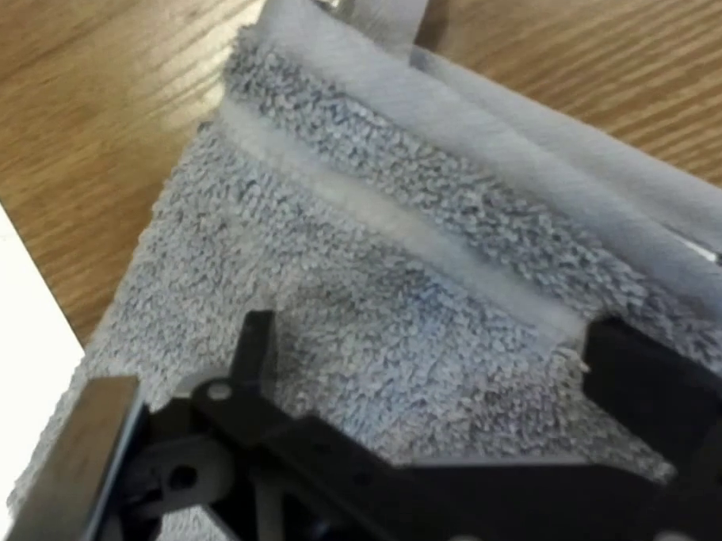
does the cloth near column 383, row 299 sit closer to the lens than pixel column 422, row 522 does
No
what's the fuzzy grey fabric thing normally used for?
It's used for drying or wiping things.
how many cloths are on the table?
one
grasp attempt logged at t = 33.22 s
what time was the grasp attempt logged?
33.22 s
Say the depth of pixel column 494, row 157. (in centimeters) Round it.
15 cm
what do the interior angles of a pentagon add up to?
540 degrees
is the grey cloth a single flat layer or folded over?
folded over
